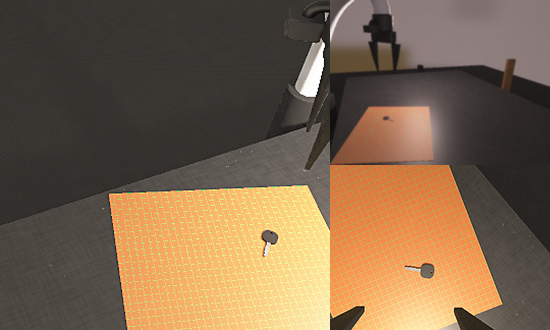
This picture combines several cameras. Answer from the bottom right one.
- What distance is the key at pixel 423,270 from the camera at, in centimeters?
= 38.1
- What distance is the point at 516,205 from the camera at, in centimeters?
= 133.7
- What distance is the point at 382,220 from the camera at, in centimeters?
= 36.7
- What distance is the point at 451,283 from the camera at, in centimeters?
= 39.2
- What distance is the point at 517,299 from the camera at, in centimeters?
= 40.9
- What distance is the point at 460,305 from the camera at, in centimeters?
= 39.7
